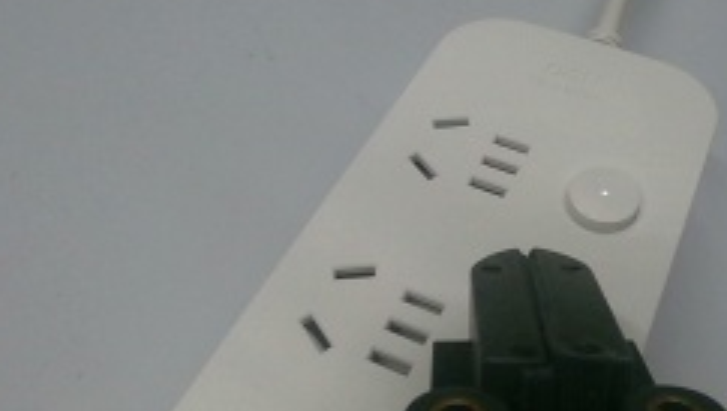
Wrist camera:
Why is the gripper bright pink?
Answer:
It isn't pink; it's black.
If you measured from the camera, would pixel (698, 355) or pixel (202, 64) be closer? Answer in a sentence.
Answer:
That would be pixel (698, 355).
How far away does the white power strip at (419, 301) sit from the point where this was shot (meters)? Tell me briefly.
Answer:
Estimated at 0.116 metres.
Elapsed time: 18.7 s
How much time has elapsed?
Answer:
18.7 seconds have elapsed.
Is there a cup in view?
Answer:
No, there isn't one.
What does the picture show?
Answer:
A white power strip with empty sockets and a round button lies on a plain grey surface, with a black gripper in front of it.
